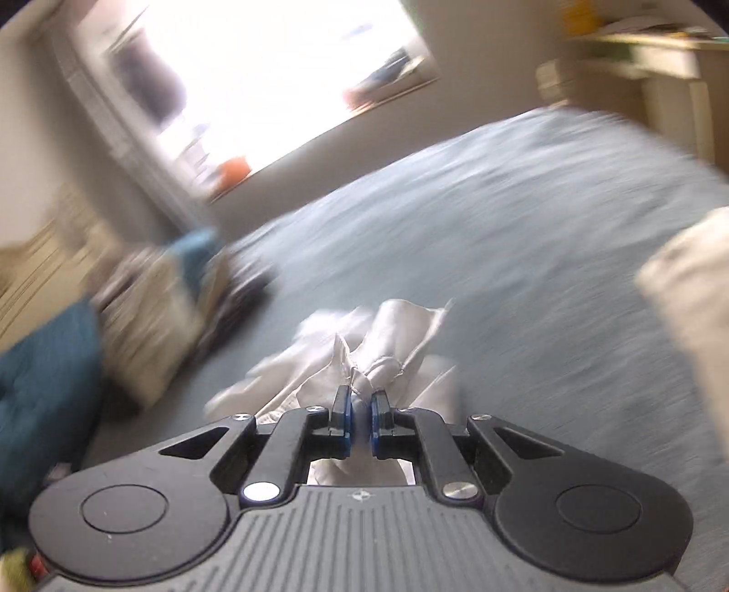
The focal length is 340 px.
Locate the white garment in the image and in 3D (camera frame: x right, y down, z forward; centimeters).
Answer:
[391, 333], at (1.3, 0.9, 16.2)

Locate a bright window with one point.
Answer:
(255, 68)

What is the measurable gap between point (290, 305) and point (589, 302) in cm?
48.7

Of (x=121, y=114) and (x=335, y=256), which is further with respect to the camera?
(x=121, y=114)

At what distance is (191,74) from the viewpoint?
1.76 meters

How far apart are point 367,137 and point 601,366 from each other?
5.073 feet

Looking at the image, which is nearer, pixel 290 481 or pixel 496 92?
pixel 290 481

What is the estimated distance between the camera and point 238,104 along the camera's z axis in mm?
1988

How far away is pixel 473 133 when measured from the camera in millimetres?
857

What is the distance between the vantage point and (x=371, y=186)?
0.90m

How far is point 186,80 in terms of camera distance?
1689 millimetres

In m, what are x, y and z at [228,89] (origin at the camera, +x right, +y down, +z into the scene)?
(-0.973, -1.613, 1.919)

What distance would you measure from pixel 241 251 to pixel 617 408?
3.547 ft

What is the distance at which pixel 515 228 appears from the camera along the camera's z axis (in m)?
0.45

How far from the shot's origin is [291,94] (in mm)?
1932

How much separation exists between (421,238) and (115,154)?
1.78m

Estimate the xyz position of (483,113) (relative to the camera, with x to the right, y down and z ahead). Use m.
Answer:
(0.553, -0.928, 1.308)

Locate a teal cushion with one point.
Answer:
(41,378)

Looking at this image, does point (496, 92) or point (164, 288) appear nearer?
point (164, 288)

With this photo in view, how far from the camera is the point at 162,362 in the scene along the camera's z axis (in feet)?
2.07
